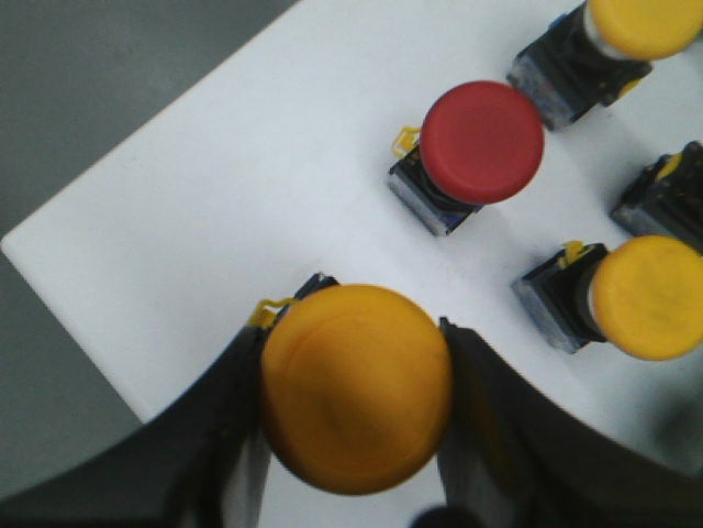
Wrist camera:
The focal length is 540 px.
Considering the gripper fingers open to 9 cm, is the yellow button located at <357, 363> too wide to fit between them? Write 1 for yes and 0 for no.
0
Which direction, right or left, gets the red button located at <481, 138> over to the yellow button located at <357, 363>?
left
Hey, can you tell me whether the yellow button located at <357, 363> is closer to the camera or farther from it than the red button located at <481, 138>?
closer
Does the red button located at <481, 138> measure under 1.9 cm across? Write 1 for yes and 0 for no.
0
